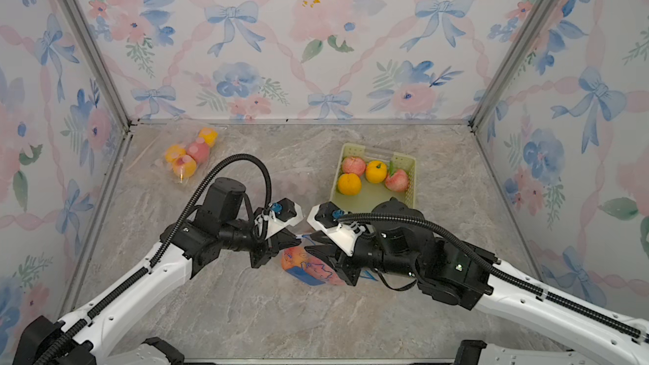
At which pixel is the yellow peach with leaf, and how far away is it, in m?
(376, 171), 1.040 m
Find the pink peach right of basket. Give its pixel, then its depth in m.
(398, 182), 1.007 m
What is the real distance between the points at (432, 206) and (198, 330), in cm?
69.3
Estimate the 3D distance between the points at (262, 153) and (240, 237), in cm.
51.0
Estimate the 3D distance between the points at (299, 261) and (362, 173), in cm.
37.2
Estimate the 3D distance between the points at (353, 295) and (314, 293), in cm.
9.3
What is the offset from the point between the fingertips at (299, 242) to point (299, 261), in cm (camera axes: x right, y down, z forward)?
0.2, 5.2, 4.5
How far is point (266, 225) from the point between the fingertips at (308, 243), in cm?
9.5
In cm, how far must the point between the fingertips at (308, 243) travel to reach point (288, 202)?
9.5
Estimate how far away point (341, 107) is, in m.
1.225
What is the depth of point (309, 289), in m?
0.880
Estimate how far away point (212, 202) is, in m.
0.616
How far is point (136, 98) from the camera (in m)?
1.190
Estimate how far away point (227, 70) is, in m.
1.111
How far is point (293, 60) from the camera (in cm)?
108.7
